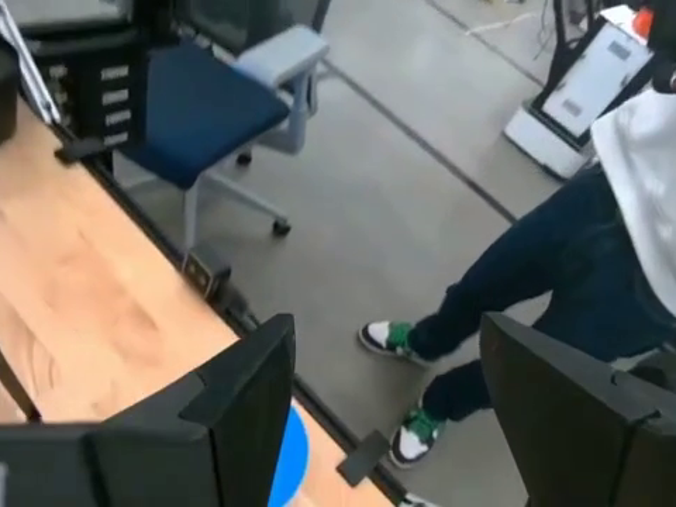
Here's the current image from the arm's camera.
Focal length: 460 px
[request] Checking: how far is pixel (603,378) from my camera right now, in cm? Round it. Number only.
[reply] 7
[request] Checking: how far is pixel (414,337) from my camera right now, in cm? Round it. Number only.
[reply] 144
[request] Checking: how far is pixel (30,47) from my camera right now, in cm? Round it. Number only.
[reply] 66
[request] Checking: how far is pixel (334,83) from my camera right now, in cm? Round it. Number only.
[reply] 253
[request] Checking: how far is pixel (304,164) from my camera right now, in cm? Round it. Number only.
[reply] 202
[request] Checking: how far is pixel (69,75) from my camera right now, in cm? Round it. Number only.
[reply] 70
